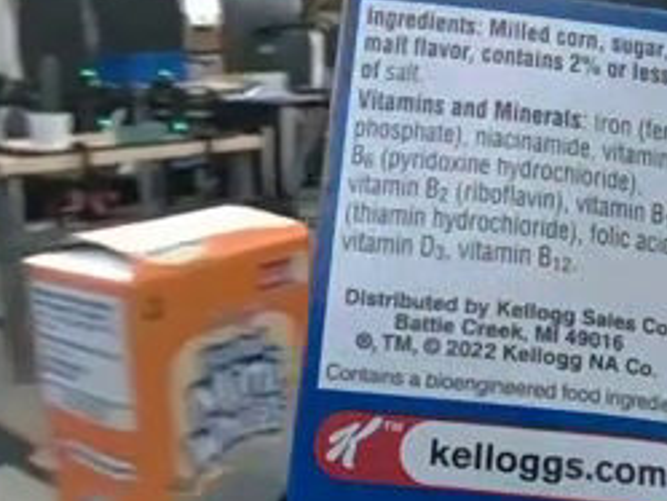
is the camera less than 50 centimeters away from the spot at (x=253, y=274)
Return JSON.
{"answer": true}
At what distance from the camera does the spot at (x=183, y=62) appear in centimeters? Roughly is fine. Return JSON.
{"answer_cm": 428}
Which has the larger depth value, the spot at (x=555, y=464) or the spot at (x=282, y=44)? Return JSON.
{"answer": "spot at (x=282, y=44)"}
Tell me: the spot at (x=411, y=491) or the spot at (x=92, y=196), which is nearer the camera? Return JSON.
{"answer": "spot at (x=411, y=491)"}
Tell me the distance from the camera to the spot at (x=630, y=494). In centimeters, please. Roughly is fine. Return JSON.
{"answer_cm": 8}
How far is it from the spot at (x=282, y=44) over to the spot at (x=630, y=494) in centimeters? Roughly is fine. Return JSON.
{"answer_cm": 486}
